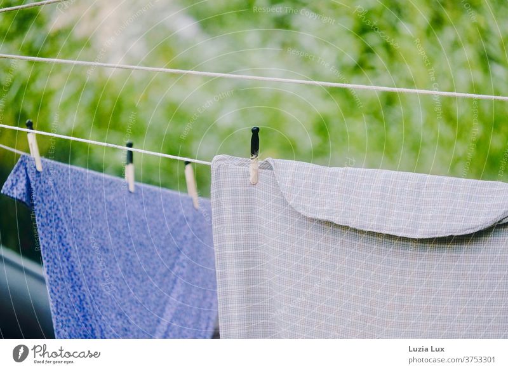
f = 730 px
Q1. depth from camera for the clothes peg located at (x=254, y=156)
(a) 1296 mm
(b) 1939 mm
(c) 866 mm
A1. (a)

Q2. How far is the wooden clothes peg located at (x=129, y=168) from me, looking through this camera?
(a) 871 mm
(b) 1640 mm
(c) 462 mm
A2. (b)

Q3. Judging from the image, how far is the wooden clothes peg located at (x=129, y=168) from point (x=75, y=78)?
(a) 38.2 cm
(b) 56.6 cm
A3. (b)

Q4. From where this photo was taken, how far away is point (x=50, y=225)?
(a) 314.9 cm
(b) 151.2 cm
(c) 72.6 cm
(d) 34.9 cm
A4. (b)

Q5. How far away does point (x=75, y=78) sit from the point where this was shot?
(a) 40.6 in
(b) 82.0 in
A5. (b)

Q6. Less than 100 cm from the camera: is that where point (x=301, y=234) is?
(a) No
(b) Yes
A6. (a)

